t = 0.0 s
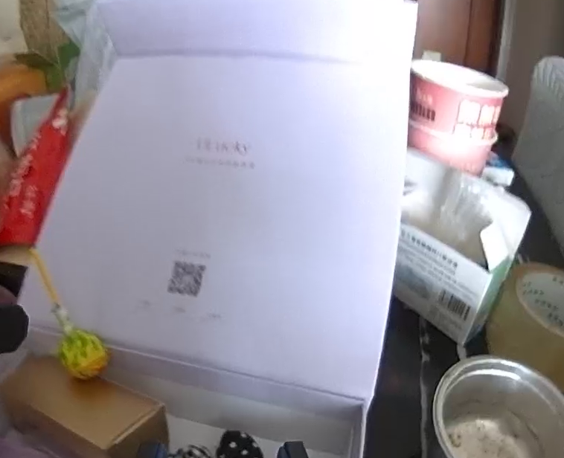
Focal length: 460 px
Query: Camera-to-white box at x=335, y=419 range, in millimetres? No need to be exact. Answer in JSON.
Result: {"answer_mm": 228}
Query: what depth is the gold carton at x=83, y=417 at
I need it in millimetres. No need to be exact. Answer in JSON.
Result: {"answer_mm": 197}
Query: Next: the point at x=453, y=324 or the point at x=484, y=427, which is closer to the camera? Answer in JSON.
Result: {"answer": "point at x=484, y=427"}
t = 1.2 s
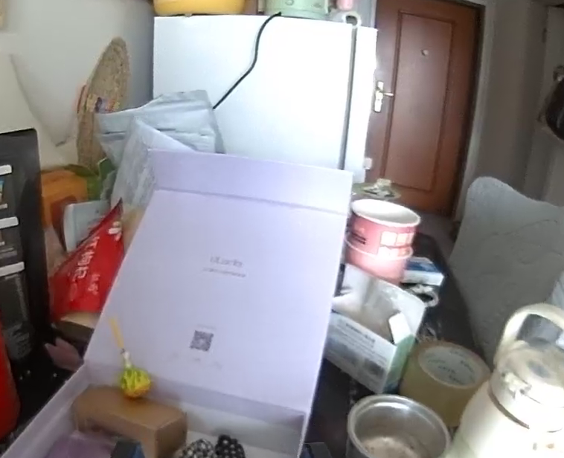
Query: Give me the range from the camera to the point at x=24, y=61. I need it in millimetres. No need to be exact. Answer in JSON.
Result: {"answer_mm": 653}
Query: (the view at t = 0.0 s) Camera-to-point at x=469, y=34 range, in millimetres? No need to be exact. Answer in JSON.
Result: {"answer_mm": 3247}
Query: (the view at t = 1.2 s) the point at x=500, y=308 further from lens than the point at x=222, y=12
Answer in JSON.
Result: {"answer": false}
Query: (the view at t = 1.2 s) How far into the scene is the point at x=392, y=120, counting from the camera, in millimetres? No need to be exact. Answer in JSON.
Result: {"answer_mm": 3807}
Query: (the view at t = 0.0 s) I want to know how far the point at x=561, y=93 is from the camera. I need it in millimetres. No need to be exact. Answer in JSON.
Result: {"answer_mm": 596}
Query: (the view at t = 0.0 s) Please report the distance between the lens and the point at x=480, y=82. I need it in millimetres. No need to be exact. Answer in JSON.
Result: {"answer_mm": 346}
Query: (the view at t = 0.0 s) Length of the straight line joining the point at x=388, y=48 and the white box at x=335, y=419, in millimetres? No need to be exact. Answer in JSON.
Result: {"answer_mm": 239}
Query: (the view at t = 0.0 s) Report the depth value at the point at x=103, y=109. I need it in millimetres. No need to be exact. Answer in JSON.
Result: {"answer_mm": 311}
